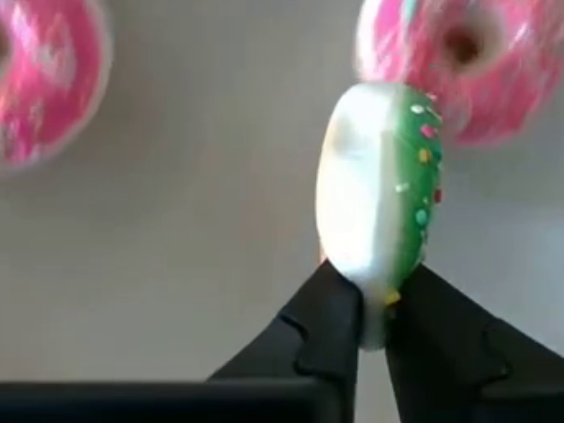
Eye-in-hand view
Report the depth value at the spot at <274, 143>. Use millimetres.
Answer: 134
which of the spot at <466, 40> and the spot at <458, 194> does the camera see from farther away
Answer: spot at <458, 194>
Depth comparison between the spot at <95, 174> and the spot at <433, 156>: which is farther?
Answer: spot at <95, 174>
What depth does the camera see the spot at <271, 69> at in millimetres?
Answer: 129
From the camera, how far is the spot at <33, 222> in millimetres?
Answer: 128
